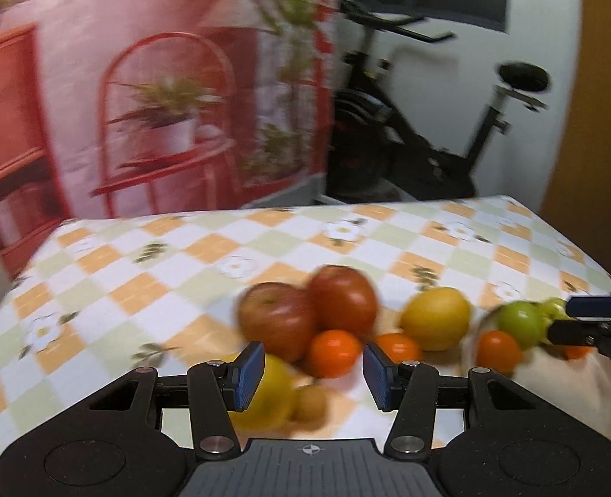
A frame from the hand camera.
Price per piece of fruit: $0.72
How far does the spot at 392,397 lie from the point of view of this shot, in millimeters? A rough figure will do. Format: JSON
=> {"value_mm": 100}
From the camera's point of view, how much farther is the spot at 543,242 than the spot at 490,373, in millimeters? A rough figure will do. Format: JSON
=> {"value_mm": 352}
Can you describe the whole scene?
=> Several round fruits in red, orange, yellow and green are grouped on a patterned tabletop, with some of them in a pale dish at the right. Black gripper fingers show along the bottom edge. Behind the table are an exercise bike and a pinkish-red backdrop showing a chair and plants.
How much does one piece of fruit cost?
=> $0.72
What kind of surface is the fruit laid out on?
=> The fruit is on a table covered with a checkered, flower-patterned cloth.
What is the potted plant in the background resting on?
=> The potted plant is on a red chair.
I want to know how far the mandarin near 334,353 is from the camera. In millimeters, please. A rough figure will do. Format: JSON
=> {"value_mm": 226}
